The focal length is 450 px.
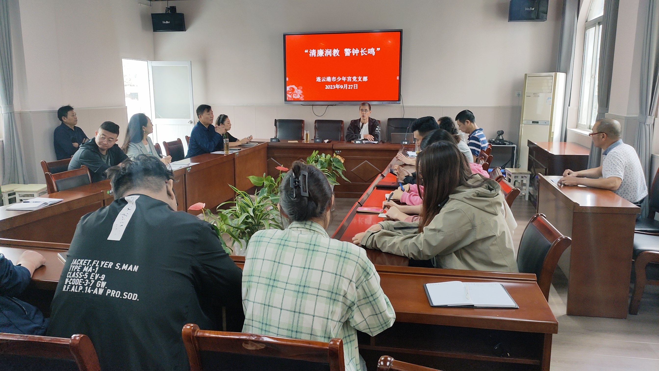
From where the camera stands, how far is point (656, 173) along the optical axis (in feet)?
10.3

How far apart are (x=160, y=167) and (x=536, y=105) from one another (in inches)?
233

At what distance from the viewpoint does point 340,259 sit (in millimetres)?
1113

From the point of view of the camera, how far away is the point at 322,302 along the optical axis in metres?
1.11

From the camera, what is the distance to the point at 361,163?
5.68m

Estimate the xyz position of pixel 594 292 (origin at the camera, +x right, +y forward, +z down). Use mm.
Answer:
(1561, 2645, 631)

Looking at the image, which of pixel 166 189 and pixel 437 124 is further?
pixel 437 124

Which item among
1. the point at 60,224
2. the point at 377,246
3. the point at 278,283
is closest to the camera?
the point at 278,283

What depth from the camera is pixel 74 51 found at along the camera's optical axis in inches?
233

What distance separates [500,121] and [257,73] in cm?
390

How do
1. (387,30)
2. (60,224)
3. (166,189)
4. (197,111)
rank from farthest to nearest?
(387,30) → (197,111) → (60,224) → (166,189)

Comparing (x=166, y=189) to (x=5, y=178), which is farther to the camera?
(x=5, y=178)

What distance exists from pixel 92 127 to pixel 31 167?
992 mm

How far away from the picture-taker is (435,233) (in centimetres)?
173

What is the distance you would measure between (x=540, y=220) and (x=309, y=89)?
18.4 ft

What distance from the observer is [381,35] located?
6.71m

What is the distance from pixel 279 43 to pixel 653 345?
20.5ft

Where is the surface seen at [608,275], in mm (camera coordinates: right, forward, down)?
(1619, 2604, 521)

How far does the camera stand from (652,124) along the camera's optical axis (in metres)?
3.58

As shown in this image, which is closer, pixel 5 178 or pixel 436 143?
pixel 436 143

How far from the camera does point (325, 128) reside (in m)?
7.04

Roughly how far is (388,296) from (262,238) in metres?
0.47

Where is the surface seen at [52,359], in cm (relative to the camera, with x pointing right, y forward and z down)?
(-62, 100, 39)
